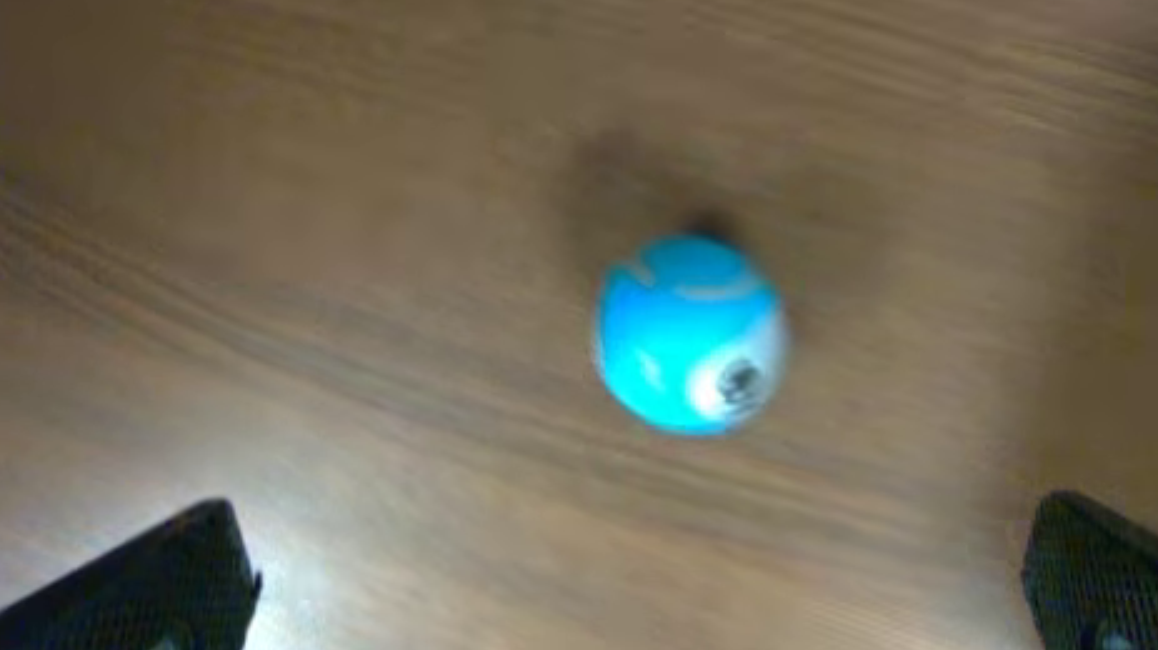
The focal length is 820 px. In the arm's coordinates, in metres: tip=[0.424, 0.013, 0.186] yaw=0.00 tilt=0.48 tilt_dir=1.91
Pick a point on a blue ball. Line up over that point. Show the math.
Blue ball: pixel (691, 331)
Going straight down, the gripper lands at: (729, 367)
Error right in the image ≈ -0.011 m
Error up in the image ≈ 0.011 m
Image right, in the arm's axes = (cos(yaw), sin(yaw)) = (cos(0.00), sin(0.00)) = (1.000, 0.000)
Image up, in the arm's axes = (-sin(yaw), cos(yaw)) = (0.000, 1.000)
Move = error right × image right + error up × image up = -0.011 × (1.000, 0.000) + 0.011 × (0.000, 1.000) = (-0.011, 0.011) m
New position = tip + move = (0.424, 0.013) + (-0.011, 0.011) = (0.413, 0.024) m
Length of the move = √((-0.011)² + 0.011²) = 0.016 m
Lined up to begin with (within 0.02 m)? 0.016 < 0.02, so yes
